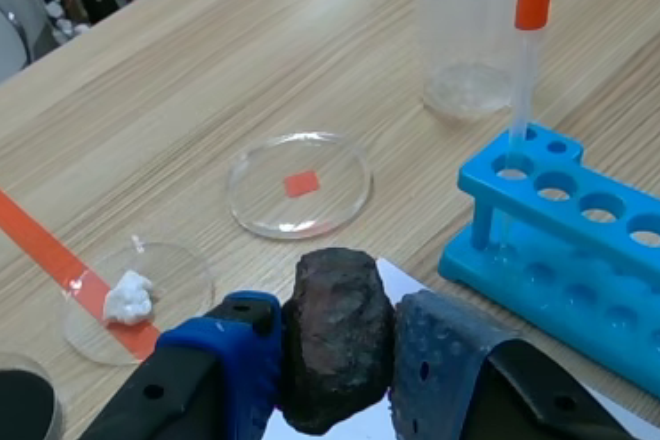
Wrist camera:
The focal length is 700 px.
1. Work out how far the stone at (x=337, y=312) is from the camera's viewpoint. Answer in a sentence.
The stone at (x=337, y=312) lies at roughly 119 mm from the camera.
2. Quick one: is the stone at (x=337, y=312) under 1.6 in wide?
Yep
